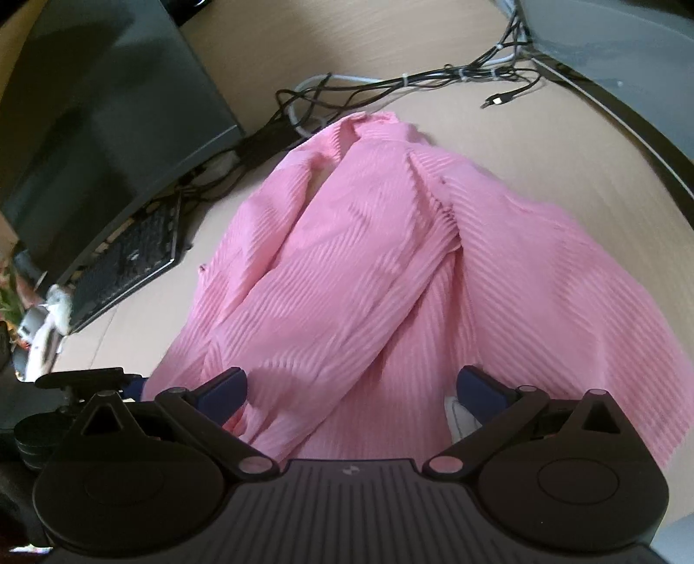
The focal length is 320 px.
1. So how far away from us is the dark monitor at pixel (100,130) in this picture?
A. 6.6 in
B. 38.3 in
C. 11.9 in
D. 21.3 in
C
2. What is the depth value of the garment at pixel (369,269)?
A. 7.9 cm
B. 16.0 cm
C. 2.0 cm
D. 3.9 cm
B
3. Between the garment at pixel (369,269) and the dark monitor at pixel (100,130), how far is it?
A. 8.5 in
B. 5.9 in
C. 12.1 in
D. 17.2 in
D
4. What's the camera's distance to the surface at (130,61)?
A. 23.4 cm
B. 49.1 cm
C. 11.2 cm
A
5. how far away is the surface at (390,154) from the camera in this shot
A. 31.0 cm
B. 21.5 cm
B
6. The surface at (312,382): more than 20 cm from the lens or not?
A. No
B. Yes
A
